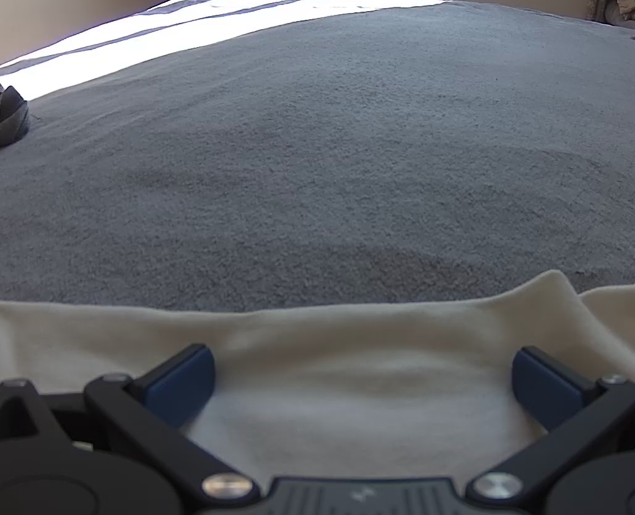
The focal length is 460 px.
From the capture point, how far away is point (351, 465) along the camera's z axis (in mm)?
117

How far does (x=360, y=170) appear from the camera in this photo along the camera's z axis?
0.845 feet

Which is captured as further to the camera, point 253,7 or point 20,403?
point 253,7

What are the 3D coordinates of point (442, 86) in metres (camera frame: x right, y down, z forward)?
(0.114, -0.159, 0.398)

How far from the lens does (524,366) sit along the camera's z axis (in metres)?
0.121

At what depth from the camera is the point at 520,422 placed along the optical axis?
120 mm

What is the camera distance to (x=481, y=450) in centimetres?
11.4

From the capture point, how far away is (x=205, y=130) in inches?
12.64

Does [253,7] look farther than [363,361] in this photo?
Yes

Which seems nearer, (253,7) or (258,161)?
(258,161)

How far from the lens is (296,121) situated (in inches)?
12.78

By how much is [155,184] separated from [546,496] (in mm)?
254

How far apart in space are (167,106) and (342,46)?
11.18 inches

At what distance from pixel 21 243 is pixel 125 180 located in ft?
0.253

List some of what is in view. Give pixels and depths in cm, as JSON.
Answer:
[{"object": "cream sweatshirt", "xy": [353, 381], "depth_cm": 14.0}]

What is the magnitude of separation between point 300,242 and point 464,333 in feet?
0.277

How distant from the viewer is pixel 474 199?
0.224 meters

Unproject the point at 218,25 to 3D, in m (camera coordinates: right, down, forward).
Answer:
(-0.205, -0.453, 0.817)
